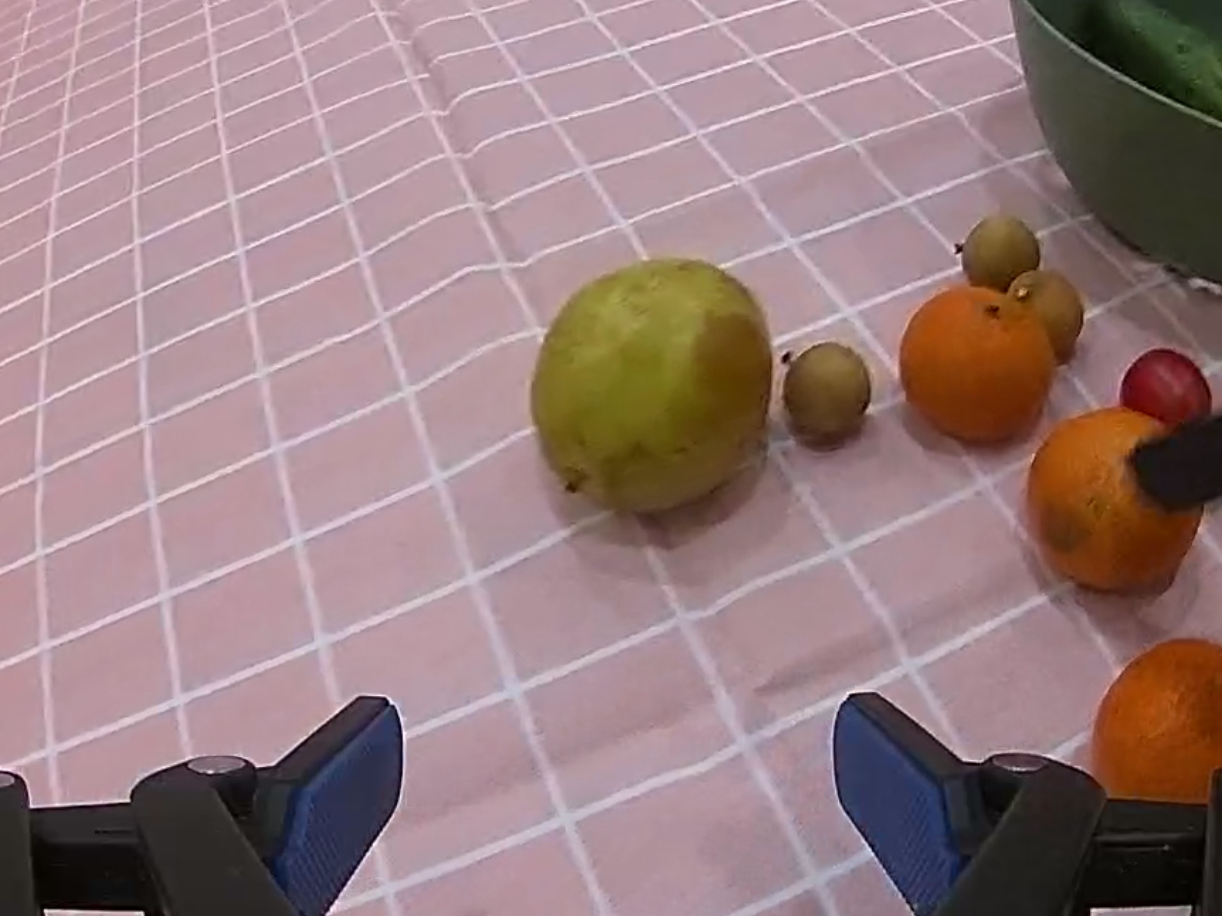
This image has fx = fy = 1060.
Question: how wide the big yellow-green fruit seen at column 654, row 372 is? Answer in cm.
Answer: 6 centimetres

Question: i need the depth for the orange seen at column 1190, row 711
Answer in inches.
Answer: 8 inches

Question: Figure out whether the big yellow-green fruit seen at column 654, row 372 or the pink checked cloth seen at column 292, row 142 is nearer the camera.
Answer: The big yellow-green fruit

